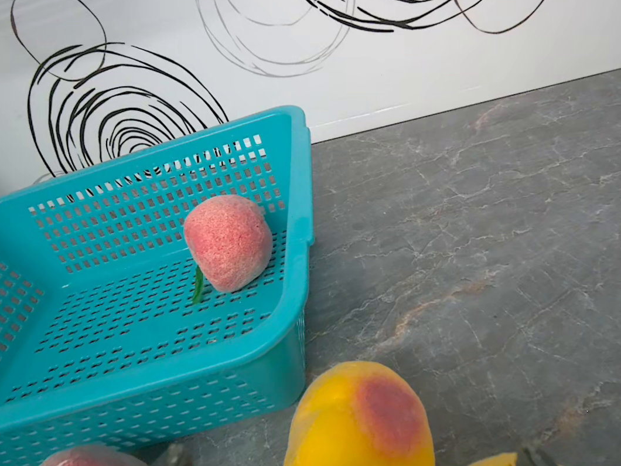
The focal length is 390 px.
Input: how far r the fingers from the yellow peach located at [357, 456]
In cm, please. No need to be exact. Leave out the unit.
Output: 8
